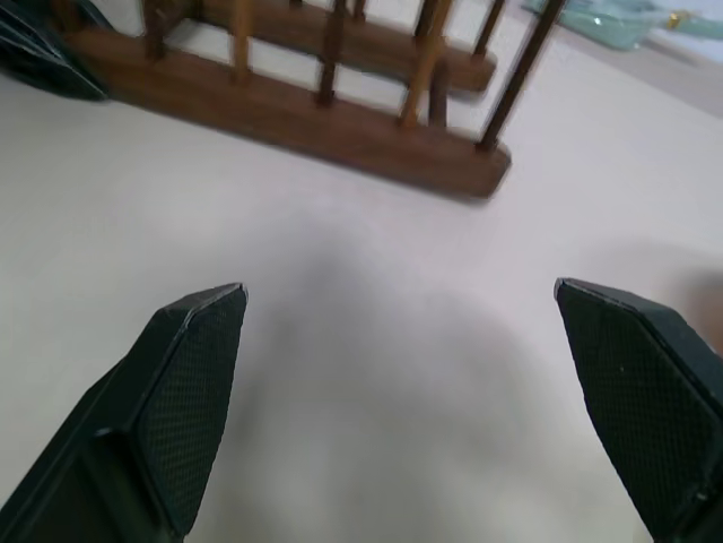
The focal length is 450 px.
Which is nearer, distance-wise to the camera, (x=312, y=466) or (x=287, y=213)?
(x=312, y=466)

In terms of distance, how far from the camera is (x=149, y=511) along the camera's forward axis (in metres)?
0.063

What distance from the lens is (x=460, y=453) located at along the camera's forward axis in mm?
127

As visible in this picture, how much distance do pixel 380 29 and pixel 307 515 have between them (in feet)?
0.852

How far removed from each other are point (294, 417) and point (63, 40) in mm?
184

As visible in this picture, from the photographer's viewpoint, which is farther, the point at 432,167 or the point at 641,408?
the point at 432,167

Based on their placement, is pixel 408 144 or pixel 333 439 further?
pixel 408 144

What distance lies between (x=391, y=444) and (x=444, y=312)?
0.172 feet

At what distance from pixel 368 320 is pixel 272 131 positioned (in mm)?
98

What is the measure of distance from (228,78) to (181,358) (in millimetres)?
160

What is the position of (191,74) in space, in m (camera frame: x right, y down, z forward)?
(-0.071, -0.085, 0.190)

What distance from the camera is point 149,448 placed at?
6.0 centimetres

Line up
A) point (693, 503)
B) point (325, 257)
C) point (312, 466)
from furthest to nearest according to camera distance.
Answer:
point (325, 257) → point (312, 466) → point (693, 503)

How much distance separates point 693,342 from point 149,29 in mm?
214

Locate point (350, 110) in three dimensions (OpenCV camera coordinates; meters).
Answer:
(-0.003, -0.070, 0.195)

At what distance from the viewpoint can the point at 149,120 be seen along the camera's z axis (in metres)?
0.198

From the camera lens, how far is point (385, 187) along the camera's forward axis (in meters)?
0.202

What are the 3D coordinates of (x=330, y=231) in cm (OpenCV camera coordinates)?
(-1.0, -1.5, 17.6)

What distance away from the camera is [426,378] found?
14.1cm

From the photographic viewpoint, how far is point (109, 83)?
193 mm

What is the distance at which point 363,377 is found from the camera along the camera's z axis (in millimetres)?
138

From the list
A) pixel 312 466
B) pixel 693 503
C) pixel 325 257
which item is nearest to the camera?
pixel 693 503

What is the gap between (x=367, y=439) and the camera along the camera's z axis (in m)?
0.126
